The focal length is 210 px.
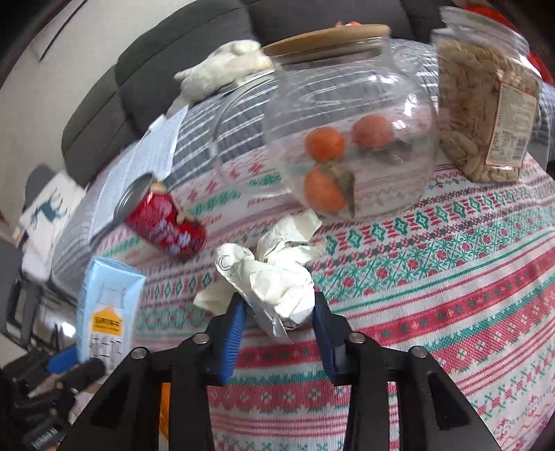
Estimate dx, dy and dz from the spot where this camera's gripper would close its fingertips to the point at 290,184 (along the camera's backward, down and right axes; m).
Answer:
(-0.031, -0.083, 0.008)

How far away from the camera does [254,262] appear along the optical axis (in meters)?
0.108

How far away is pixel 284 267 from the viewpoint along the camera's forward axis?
0.109 meters

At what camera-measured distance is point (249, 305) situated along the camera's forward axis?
0.375 ft

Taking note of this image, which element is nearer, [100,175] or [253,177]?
[253,177]

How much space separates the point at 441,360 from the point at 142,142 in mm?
549

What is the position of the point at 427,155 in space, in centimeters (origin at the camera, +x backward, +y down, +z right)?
(-10.5, -5.7, 9.5)

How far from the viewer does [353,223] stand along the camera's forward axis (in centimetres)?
14.7

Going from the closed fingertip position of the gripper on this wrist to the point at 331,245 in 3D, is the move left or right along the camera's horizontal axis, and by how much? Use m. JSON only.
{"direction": "right", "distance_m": 0.035}

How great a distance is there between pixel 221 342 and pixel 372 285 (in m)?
0.091

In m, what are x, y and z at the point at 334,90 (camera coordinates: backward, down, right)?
(-0.092, -0.084, 0.030)

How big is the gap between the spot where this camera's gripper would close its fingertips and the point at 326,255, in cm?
4.4

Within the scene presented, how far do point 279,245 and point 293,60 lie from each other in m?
0.106

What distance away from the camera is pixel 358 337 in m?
0.076

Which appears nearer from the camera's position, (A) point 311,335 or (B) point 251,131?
(A) point 311,335

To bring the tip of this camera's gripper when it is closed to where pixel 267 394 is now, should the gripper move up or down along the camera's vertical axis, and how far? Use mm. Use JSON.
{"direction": "down", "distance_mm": 53}

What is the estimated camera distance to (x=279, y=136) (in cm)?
12.8

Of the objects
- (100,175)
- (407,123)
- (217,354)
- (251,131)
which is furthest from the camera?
(100,175)

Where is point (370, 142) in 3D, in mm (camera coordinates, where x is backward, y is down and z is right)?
(-108, -60, 54)

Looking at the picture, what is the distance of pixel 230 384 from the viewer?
116 millimetres

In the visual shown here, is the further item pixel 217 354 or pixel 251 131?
pixel 251 131

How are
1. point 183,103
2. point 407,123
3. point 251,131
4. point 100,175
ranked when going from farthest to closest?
point 100,175, point 183,103, point 251,131, point 407,123

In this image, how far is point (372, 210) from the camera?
0.142 metres

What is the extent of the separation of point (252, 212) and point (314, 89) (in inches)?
4.77

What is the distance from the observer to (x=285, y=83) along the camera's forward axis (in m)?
0.099

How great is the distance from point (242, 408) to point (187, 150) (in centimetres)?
30.1

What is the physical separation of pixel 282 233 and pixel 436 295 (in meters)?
0.100
